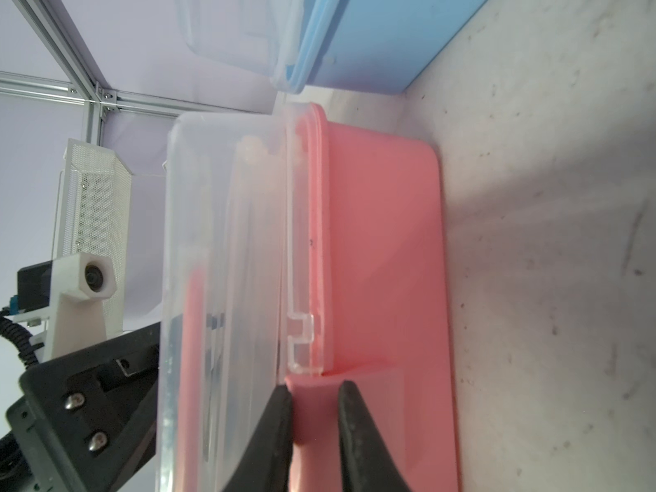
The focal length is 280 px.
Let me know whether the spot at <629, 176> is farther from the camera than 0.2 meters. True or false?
false
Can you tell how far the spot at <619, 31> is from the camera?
0.082 meters
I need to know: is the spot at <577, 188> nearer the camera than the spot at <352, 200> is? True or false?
true
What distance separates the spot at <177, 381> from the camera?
0.104 meters
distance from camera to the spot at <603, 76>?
0.085 meters
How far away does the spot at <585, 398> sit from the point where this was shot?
0.090 meters
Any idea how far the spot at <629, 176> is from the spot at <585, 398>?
0.062 meters
